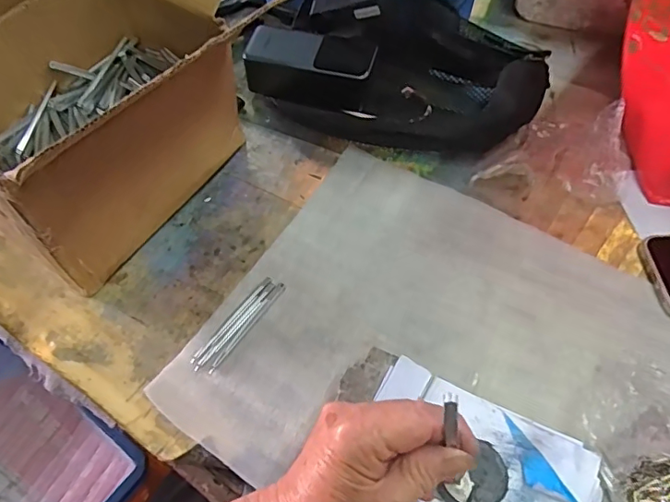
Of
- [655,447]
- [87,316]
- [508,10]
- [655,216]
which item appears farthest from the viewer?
[508,10]

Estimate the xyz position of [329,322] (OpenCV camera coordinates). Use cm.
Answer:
(-0.7, 5.7, 42.0)

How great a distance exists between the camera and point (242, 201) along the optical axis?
0.49 metres

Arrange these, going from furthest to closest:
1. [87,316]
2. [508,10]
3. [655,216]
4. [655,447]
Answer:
[508,10] → [655,216] → [87,316] → [655,447]

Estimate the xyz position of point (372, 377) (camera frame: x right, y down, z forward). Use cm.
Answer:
(2.4, 8.6, 36.0)

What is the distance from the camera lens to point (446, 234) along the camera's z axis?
457mm

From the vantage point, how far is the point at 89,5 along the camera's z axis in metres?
0.44

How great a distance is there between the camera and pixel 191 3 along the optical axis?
0.40 m

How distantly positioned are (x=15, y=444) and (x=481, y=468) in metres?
0.58

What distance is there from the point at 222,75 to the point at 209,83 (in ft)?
0.05

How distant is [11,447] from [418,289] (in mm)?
544

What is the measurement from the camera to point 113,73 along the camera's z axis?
18.34 inches

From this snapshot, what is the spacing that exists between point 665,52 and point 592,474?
33.9 cm

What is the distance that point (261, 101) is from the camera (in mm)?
547

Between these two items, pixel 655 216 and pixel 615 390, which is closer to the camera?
pixel 615 390

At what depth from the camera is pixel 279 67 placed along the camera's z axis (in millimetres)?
520

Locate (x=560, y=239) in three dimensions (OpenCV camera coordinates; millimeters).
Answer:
(188, -10, 463)

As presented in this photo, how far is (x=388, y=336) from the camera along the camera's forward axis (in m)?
0.42

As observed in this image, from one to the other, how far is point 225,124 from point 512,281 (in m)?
0.28

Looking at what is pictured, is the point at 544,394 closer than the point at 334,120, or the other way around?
the point at 544,394

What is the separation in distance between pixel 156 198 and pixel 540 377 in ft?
1.09

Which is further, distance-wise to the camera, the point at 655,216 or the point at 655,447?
the point at 655,216

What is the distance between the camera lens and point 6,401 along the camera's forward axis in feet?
2.09
